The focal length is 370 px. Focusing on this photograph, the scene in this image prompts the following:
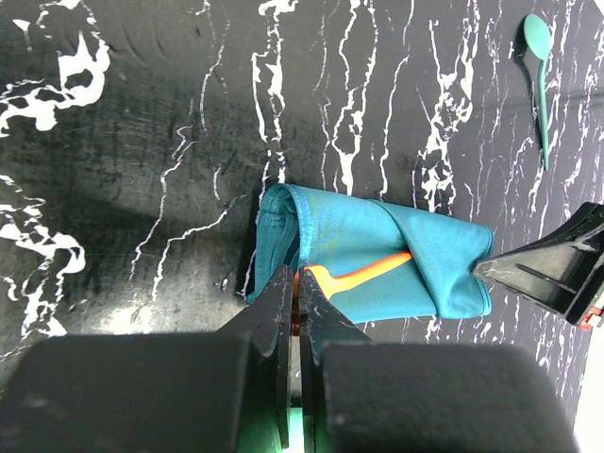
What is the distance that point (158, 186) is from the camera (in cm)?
16.7

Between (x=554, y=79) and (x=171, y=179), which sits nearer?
(x=171, y=179)

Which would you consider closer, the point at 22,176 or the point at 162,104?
the point at 22,176

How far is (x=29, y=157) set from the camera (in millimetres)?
137

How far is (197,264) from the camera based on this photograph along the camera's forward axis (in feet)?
0.606

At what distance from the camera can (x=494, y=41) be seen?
33.2cm

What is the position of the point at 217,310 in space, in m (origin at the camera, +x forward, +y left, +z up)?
(0.195, 0.045, -0.043)

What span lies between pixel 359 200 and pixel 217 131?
94 mm

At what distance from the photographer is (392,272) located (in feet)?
0.840

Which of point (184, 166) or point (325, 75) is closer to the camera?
point (184, 166)

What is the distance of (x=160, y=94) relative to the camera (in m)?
0.163

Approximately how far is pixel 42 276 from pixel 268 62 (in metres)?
0.145

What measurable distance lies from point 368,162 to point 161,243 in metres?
0.145

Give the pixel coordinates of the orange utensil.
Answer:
(369,270)

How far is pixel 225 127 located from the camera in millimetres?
184

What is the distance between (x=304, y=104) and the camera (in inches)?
8.32

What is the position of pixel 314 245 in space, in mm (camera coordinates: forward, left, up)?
(200, -6, -9)

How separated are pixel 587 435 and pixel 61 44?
3.352 feet
